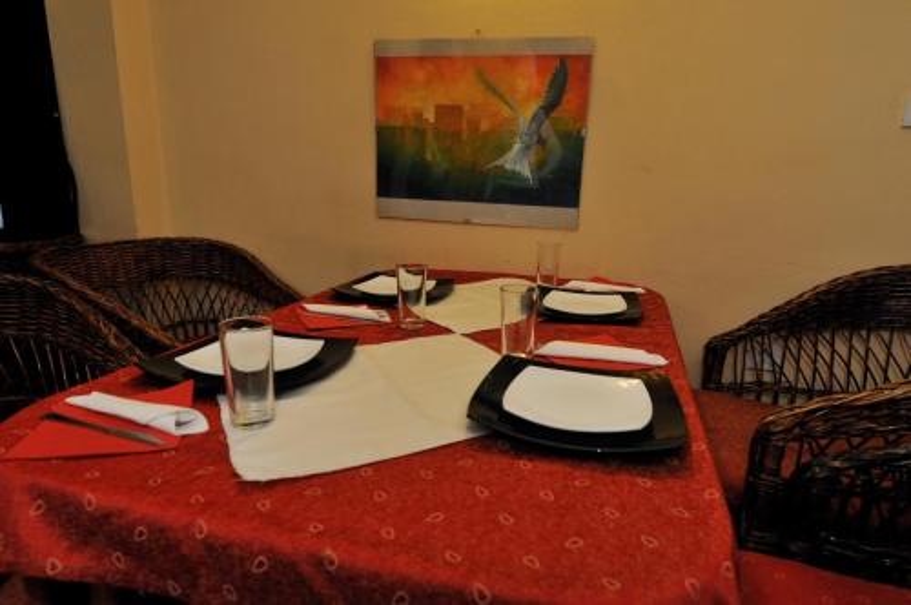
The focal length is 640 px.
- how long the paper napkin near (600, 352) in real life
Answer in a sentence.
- From one end to the other, the paper napkin near (600, 352) is roughly 20.7cm.
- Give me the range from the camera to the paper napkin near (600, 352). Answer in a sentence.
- Relative to the camera, the paper napkin near (600, 352) sits at a depth of 102.6cm.
